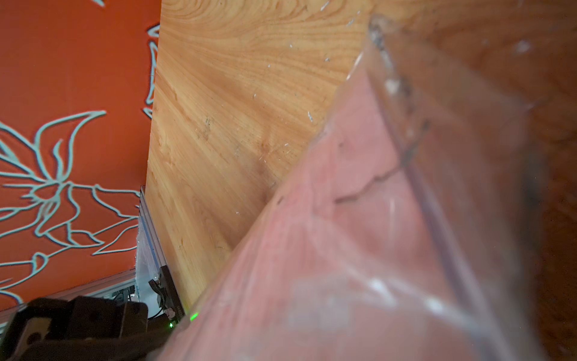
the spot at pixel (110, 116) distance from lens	390 millimetres
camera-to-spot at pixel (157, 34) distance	373 millimetres
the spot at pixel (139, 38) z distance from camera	358 millimetres
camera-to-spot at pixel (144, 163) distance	473 millimetres
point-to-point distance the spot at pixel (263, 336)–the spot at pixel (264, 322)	7 millimetres
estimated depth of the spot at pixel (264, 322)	121 millimetres
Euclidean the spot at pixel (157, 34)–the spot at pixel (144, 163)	257 millimetres
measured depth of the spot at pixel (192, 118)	256 millimetres
